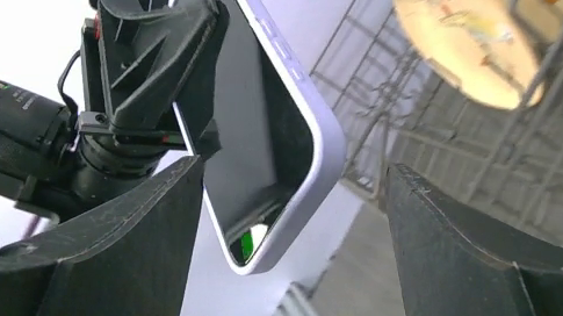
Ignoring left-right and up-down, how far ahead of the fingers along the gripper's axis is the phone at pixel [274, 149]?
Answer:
0.010 meters
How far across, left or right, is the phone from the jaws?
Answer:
Left: 0.006 meters
